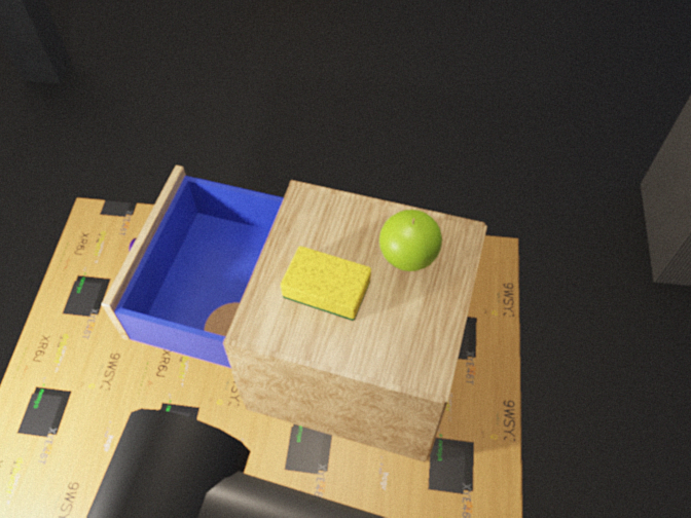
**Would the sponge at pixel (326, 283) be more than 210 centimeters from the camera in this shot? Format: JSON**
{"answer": false}

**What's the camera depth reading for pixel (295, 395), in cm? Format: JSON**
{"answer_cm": 96.0}

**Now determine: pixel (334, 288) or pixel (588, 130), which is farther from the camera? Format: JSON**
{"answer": "pixel (588, 130)"}

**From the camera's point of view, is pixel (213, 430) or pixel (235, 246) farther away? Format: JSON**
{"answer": "pixel (235, 246)"}

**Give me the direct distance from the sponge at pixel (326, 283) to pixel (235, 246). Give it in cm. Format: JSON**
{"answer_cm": 26.1}

